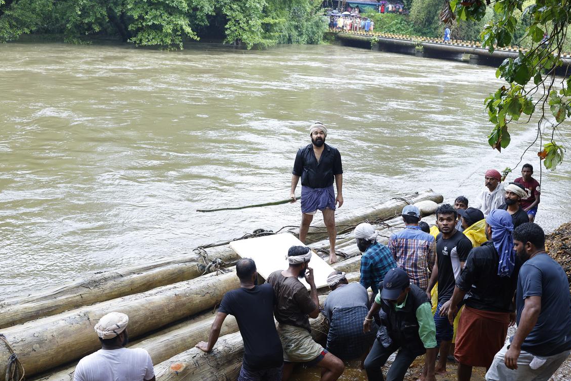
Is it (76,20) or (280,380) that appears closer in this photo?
(280,380)

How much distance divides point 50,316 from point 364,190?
8.19 meters

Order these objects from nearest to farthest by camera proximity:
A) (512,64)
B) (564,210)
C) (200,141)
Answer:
(512,64) → (564,210) → (200,141)

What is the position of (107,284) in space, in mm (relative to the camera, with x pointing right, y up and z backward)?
(-1831, -969, -5825)

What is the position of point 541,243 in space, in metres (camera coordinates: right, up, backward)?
(1.78, -0.37, -3.96)

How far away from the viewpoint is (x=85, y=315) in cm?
490

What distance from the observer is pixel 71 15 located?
116ft

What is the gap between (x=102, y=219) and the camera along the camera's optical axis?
32.7ft

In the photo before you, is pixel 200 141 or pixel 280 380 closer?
pixel 280 380

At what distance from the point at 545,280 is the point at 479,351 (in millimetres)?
1179

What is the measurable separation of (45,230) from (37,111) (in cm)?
960

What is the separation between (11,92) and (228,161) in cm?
1066

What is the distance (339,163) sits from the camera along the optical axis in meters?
7.37

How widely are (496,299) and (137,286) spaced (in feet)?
11.7

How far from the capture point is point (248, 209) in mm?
10767

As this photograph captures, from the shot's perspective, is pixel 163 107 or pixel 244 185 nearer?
pixel 244 185

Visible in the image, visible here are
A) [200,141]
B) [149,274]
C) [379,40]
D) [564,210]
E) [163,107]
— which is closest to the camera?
[149,274]

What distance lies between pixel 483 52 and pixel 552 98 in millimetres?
41284

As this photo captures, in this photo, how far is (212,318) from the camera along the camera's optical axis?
573cm

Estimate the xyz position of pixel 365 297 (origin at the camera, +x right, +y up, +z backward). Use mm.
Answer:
(755, -1014, -5396)

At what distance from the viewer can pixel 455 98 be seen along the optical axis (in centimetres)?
2580

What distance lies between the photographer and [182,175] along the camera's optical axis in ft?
41.6

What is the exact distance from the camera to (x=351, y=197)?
38.8ft
